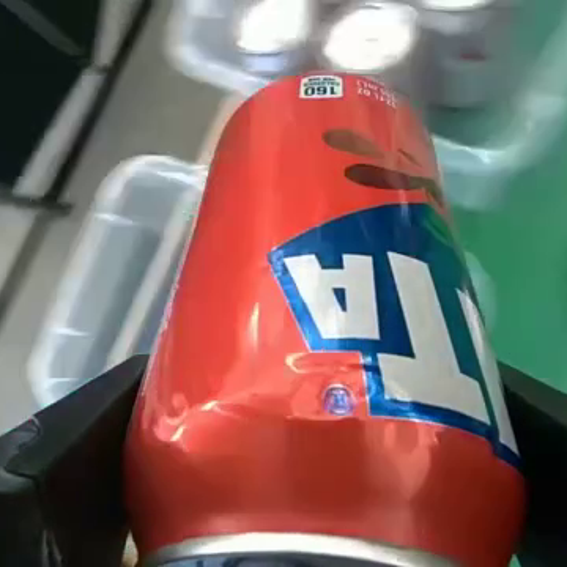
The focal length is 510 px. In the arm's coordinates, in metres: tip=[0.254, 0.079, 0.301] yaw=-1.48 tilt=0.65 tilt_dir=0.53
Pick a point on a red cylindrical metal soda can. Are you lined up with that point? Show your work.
Red cylindrical metal soda can: at (323, 449)
Going straight down, the gripper lands at: (309, 377)
Offset right in the image ≈ 0.012 m
Offset up in the image ≈ -0.011 m
Image right, in the arm's axes = (cos(yaw), sin(yaw)) = (cos(-1.48), sin(-1.48)) = (0.091, -0.996)
Image up, in the arm's axes = (-sin(yaw), cos(yaw)) = (0.996, 0.091)
Move = offset right · image right + offset up · image up = 0.012 · (0.091, -0.996) + (-0.011) · (0.996, 0.091) = (-0.010, -0.013) m
Goal = tip + move = (0.254, 0.079) + (-0.010, -0.013) = (0.244, 0.066) m
Length of the move = √((-0.010)² + (-0.013)²) = 0.016 m
Lined up (within 0.02 m)? 0.016 < 0.02, so yes
